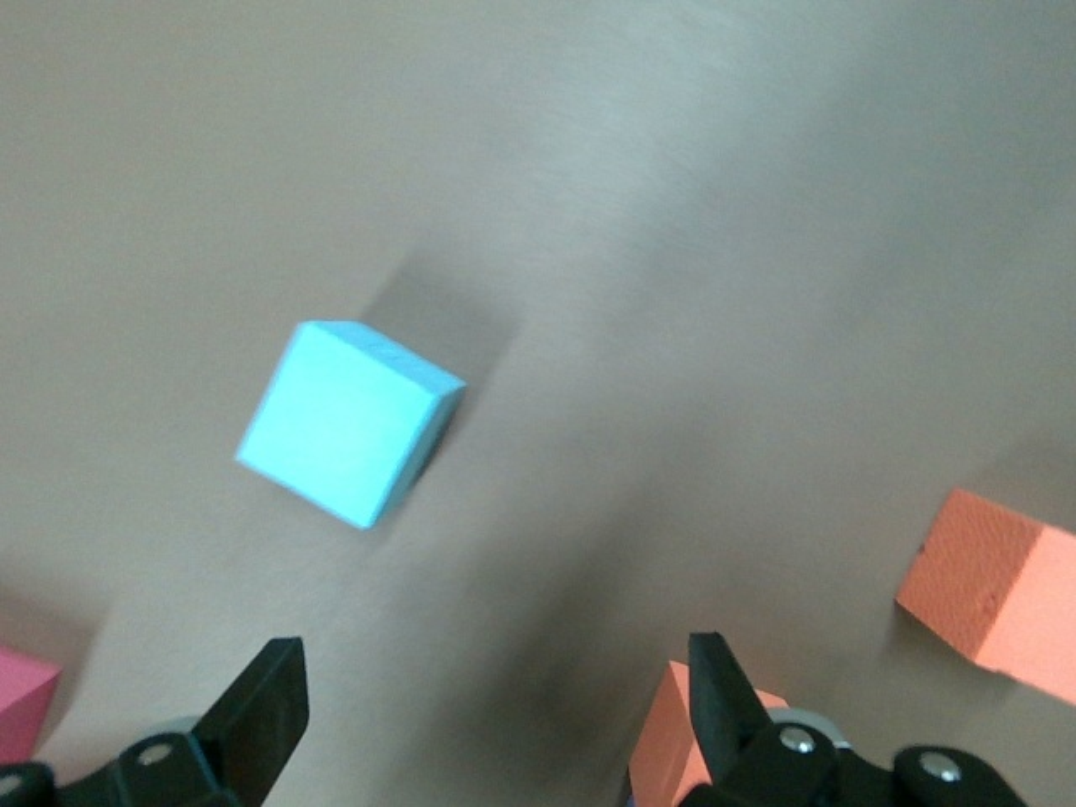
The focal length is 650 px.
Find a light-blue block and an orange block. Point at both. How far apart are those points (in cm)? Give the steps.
Light-blue block: at (353, 416), depth: about 25.2 cm
Orange block: at (992, 579), depth: about 25.5 cm
Difference in the image plane: about 26.0 cm
Depth difference = 25.5 - 25.2 = 0.3 cm
Straight-line distance = sqrt(difference in the image plane^2 + depth difference^2) = sqrt(26.0^2 + 0.3^2) = 26.0 cm
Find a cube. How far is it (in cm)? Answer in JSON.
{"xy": [27, 680], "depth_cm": 31.7}
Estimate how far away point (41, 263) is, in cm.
30.3
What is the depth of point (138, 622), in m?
0.322
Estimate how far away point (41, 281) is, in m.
0.304
